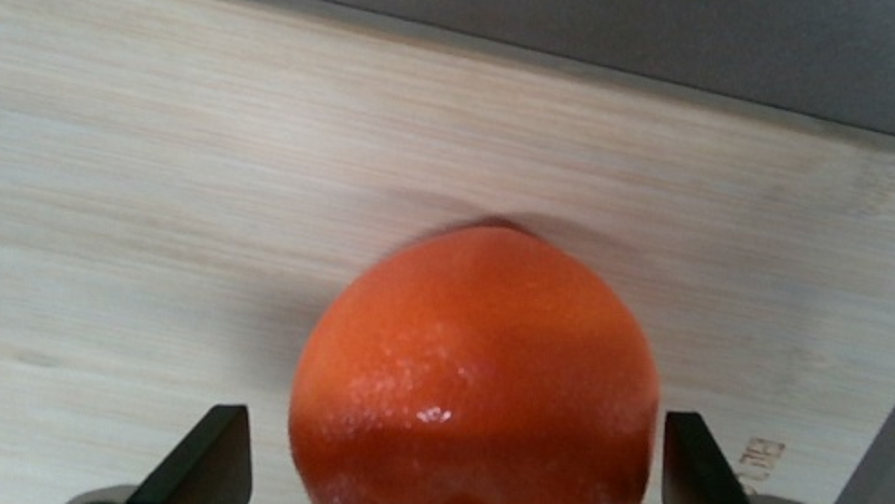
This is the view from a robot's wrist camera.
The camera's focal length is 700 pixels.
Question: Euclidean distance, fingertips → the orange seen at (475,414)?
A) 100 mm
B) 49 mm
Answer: B

